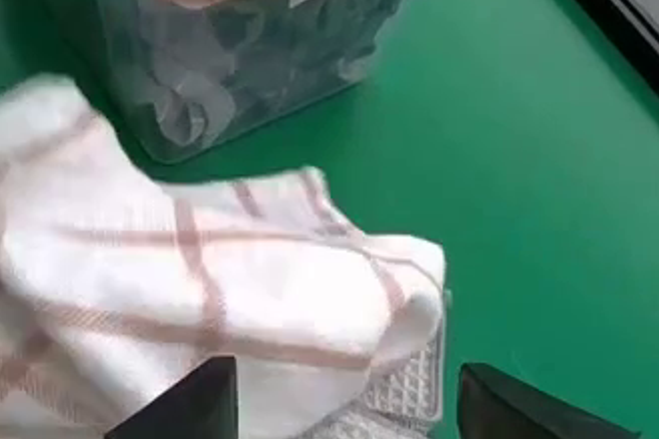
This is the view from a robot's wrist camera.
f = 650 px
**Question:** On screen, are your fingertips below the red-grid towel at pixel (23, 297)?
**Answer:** yes

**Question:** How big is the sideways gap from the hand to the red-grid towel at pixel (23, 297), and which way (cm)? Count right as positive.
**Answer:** -8.4

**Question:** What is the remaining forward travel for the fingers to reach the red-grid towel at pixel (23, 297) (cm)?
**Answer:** 6.8

